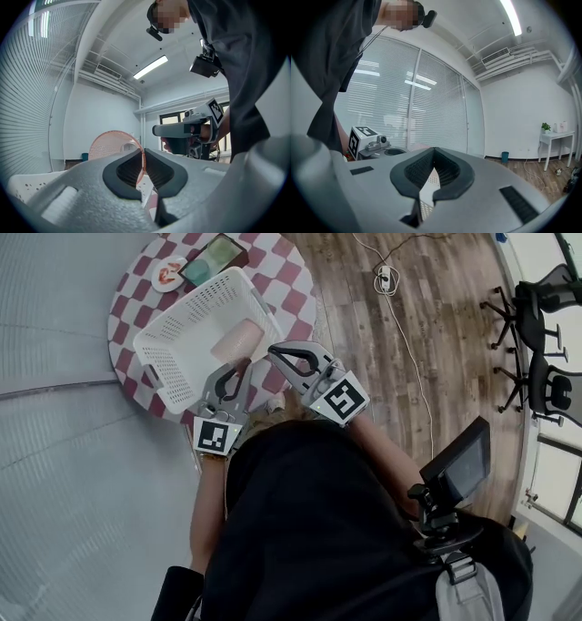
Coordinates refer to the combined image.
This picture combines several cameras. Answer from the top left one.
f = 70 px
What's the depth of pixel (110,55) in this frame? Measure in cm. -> 180.9 cm
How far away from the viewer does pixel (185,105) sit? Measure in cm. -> 265.9 cm
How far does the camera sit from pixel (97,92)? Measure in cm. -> 233.6 cm
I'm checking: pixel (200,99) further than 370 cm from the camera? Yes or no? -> No
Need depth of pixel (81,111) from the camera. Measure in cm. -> 182.7 cm
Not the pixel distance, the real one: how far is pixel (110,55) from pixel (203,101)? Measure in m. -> 3.907 m
